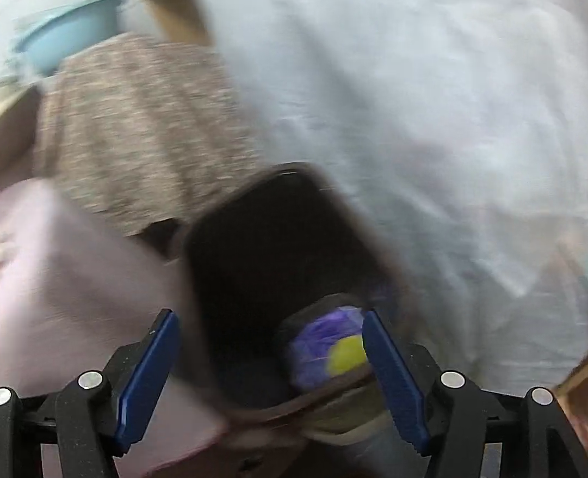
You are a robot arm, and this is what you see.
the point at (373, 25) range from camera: 0.243 m
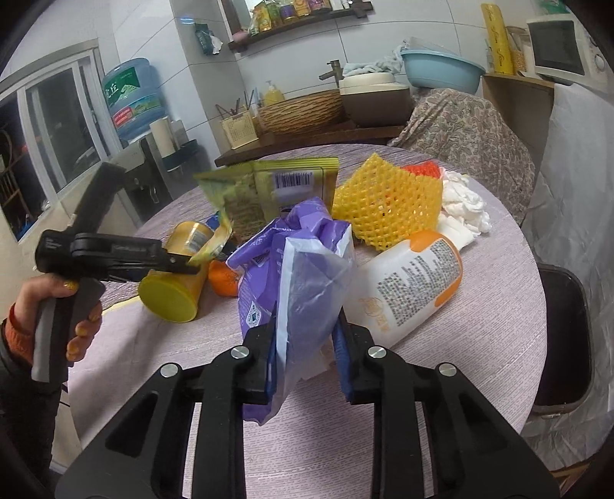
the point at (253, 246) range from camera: 0.129 m
